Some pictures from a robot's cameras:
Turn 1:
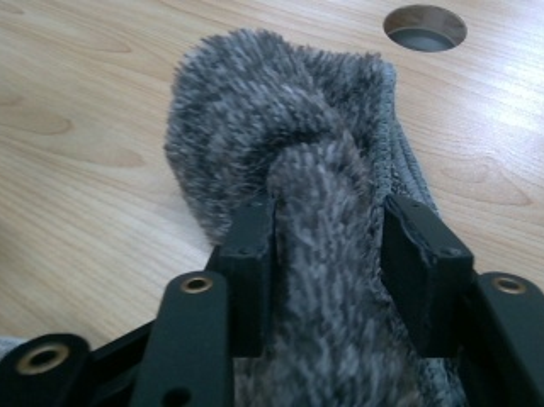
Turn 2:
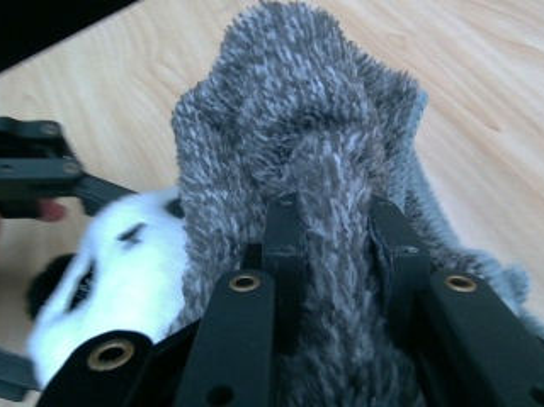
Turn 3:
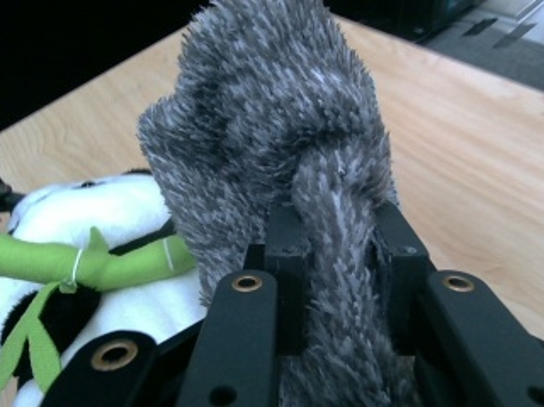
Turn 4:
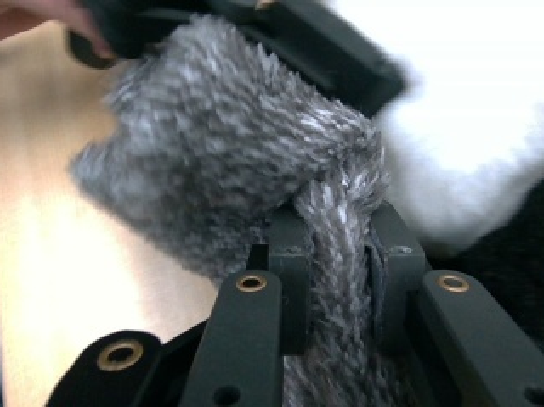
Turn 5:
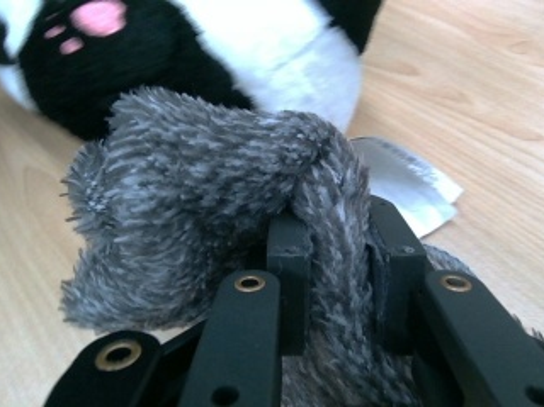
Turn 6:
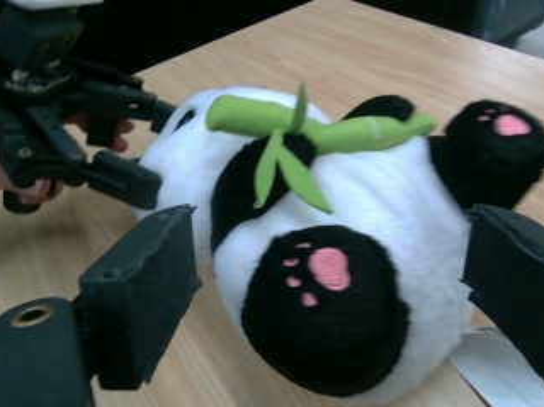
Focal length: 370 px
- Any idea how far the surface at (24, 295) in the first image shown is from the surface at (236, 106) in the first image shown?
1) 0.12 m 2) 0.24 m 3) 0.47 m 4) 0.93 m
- 1) 0.12 m
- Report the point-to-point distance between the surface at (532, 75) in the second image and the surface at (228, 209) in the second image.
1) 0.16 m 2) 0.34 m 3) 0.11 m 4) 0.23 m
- 4) 0.23 m
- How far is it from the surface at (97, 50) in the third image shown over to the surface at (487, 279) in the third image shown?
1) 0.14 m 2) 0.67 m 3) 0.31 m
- 2) 0.67 m
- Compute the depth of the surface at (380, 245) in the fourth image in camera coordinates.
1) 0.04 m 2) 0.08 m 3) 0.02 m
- 2) 0.08 m
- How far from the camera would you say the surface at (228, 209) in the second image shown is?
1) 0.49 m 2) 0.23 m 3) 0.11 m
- 3) 0.11 m
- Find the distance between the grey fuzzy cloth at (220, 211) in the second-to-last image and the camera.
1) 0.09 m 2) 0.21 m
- 1) 0.09 m
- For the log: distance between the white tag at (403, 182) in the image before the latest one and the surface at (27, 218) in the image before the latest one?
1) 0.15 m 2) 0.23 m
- 2) 0.23 m
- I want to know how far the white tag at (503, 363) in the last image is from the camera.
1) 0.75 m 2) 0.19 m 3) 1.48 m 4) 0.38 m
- 2) 0.19 m
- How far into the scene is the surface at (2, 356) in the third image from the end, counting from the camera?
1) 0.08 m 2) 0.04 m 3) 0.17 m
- 3) 0.17 m
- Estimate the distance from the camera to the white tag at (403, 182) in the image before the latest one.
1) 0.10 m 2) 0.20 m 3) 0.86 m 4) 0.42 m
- 2) 0.20 m
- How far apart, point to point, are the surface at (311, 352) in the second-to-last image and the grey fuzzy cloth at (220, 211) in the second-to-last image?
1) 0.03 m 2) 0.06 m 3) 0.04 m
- 3) 0.04 m
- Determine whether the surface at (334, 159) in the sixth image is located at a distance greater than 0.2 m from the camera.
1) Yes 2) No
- 2) No
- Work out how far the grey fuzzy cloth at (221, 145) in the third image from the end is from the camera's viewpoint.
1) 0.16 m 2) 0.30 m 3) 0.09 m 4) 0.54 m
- 3) 0.09 m
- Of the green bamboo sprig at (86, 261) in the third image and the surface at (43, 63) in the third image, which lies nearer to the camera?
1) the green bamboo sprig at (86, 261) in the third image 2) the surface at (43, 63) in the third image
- 1) the green bamboo sprig at (86, 261) in the third image
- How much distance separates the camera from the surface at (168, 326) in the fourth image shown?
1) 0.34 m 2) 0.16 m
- 2) 0.16 m
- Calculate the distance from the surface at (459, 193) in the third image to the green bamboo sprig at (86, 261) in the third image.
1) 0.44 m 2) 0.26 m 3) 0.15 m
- 2) 0.26 m
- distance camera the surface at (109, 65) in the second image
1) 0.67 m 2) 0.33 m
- 2) 0.33 m
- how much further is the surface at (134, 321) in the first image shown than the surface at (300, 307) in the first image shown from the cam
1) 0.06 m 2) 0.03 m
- 1) 0.06 m
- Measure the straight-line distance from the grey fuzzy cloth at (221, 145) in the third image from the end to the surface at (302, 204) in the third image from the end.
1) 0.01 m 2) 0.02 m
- 2) 0.02 m
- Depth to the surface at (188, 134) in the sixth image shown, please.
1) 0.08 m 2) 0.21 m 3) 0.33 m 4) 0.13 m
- 2) 0.21 m
